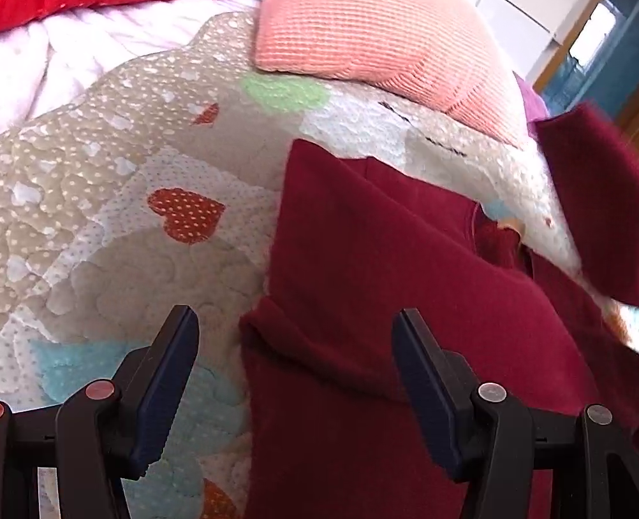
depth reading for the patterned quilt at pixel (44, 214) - 17 cm
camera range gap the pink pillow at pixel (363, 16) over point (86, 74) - 8 cm
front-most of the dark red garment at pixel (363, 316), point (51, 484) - Point (51, 484)
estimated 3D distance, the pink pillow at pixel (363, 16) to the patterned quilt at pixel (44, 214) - 33 cm
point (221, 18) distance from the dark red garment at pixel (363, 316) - 37 cm
